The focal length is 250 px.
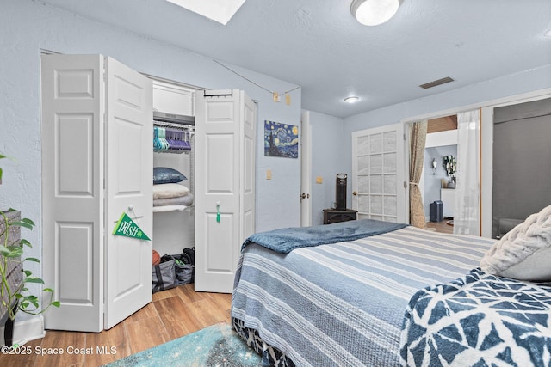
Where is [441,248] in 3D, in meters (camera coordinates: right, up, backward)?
(1.01, -0.40, -1.51)

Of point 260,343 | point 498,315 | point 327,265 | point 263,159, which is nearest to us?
point 498,315

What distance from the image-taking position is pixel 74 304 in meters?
1.84

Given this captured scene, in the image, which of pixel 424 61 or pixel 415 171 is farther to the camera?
pixel 415 171

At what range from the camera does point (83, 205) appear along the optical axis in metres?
1.85

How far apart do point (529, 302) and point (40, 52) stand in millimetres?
3164

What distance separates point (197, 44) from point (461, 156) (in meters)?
4.10

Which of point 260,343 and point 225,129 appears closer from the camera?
point 260,343

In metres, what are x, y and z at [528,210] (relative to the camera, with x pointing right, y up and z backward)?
(3.14, -0.33, -3.07)

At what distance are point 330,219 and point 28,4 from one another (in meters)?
4.33

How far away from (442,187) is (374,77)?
20.6 feet

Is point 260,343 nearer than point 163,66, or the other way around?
point 260,343

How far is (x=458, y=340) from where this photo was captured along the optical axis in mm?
701

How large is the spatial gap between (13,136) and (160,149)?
3.32 feet

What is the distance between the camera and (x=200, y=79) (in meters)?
2.73

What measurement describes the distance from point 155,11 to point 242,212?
6.29ft

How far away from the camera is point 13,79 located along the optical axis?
1.81 m

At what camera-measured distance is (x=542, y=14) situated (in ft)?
6.66

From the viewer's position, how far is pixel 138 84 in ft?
7.01

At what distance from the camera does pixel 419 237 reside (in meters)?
1.82

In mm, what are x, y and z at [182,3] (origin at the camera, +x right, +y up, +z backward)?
(-738, 1434, -1973)

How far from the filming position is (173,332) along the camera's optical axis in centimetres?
182

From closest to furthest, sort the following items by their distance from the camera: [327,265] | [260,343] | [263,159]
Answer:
[327,265], [260,343], [263,159]
